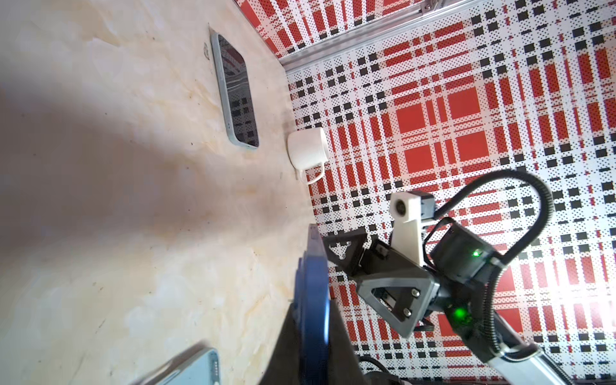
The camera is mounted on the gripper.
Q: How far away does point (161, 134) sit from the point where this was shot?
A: Point (161, 134) sits about 19.7 cm away.
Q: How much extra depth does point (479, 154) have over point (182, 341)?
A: By about 41.9 cm.
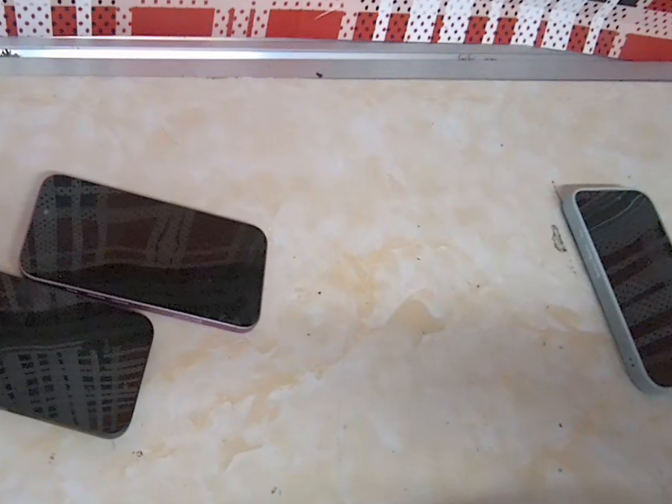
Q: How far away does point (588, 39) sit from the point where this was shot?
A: Point (588, 39) sits about 63.8 cm away.
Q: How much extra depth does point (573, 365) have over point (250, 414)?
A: By about 10.9 cm.
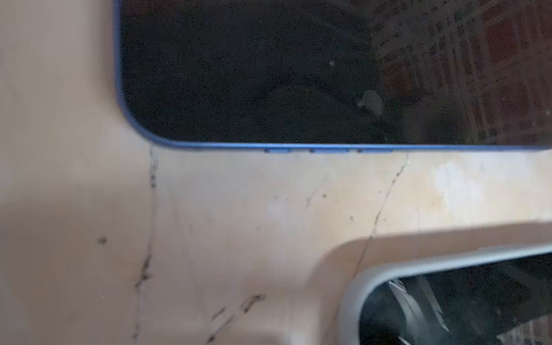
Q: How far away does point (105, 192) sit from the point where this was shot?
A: Point (105, 192) sits about 10.0 cm away.
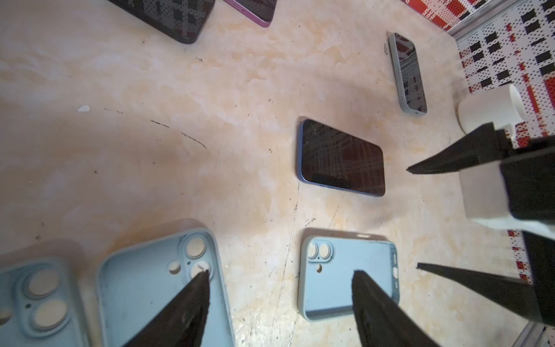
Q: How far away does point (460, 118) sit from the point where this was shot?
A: Point (460, 118) sits about 46.0 cm away.
